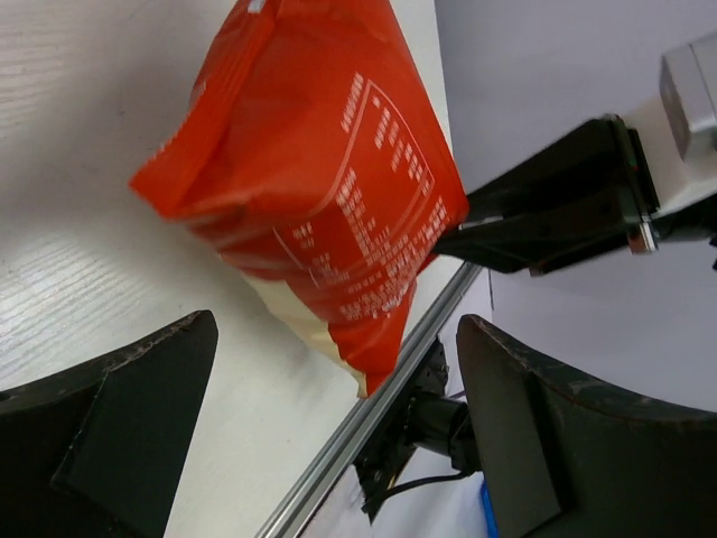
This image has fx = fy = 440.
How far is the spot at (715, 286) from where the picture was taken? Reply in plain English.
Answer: Maybe 534 millimetres.
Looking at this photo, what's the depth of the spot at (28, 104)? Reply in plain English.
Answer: About 186 millimetres.
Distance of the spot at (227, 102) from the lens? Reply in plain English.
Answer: I'd estimate 138 millimetres.
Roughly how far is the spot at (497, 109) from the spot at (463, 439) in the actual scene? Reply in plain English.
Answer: Roughly 399 millimetres.
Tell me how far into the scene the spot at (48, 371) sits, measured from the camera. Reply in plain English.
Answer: 202 millimetres or so.
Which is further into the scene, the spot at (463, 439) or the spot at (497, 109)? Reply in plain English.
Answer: It would be the spot at (497, 109).
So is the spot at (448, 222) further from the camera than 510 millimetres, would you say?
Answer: no
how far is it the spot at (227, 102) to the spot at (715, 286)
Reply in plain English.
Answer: 631 millimetres or so.
